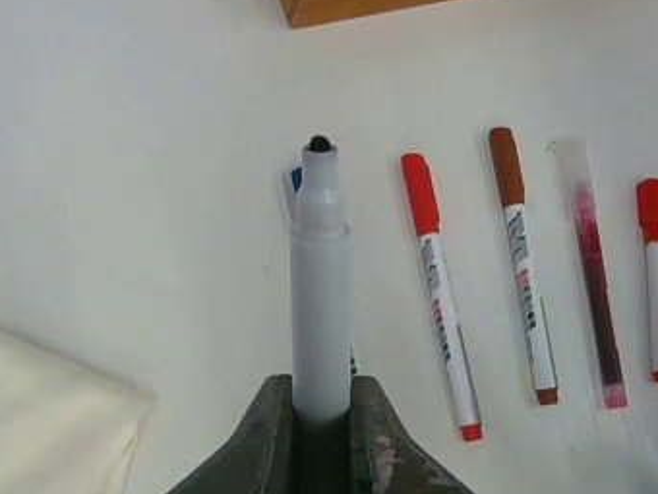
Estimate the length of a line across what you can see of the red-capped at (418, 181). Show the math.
Physical span ~ 4.0 cm
Opposite edges: (412, 153), (430, 232)
Span in pixels = sqrt((430 - 412)**2 + (232 - 153)**2) = 81 px
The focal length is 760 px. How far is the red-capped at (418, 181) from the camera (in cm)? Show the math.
Distance = focal length * physical span / span in pixels = 760 * 4.0 / 81 = 37.5 cm
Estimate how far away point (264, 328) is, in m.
0.34
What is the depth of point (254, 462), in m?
0.10
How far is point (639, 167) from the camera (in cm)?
40.4
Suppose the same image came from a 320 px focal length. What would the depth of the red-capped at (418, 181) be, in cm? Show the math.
Distance = focal length * physical span / span in pixels = 320 * 4.0 / 81 = 15.8 cm
